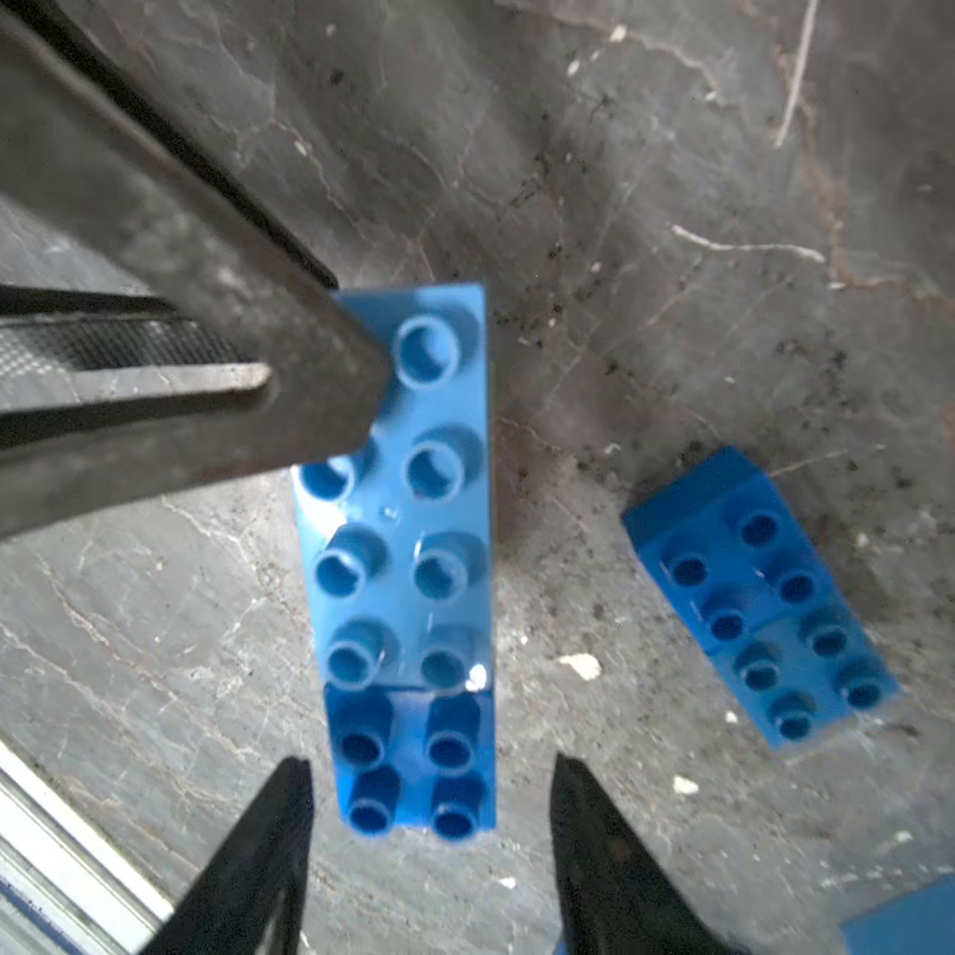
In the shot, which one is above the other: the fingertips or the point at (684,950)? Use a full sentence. The fingertips appear above the point at (684,950) in the shot.
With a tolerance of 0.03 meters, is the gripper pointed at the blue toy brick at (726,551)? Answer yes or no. No
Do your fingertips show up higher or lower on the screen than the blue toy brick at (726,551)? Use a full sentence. In the image, the fingertips appear lower than the blue toy brick at (726,551).
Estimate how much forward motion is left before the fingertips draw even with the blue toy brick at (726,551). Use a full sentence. Moving straight along its axis, the tool tip reaches the level of the blue toy brick at (726,551) after 4 centimeters.
